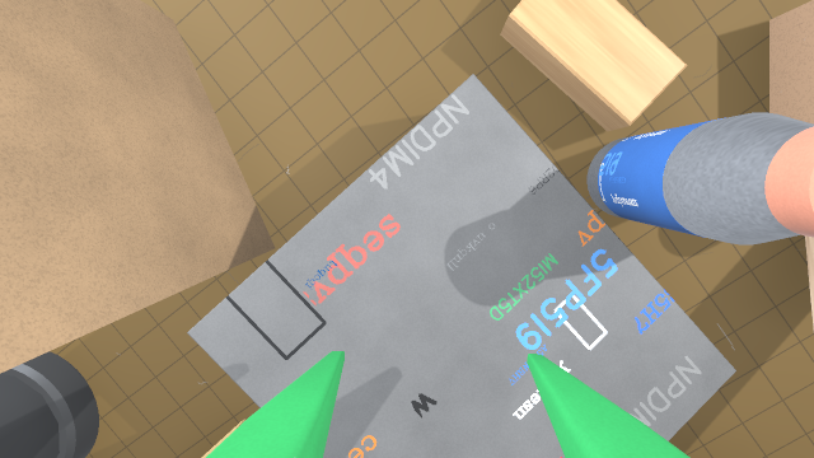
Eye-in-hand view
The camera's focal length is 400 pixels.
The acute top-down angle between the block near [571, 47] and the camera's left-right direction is 41 deg.
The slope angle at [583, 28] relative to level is 0 deg.
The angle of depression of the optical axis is 81 deg.
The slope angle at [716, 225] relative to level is 71 deg.
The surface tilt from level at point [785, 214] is 89 deg.
